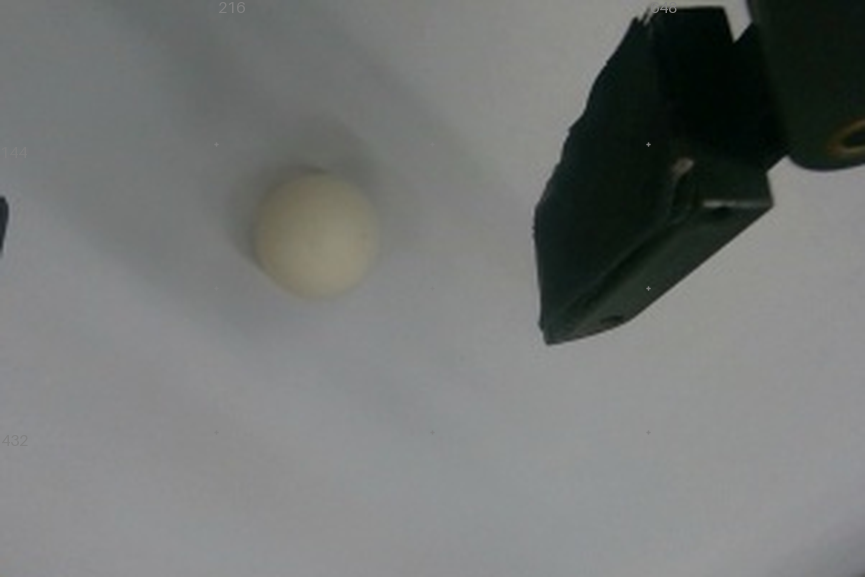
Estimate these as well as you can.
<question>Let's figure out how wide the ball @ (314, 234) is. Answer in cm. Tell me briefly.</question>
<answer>It measures about 4.0 cm.</answer>
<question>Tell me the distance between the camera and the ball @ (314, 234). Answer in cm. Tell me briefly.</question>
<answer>Somewhere near 18.8 cm.</answer>
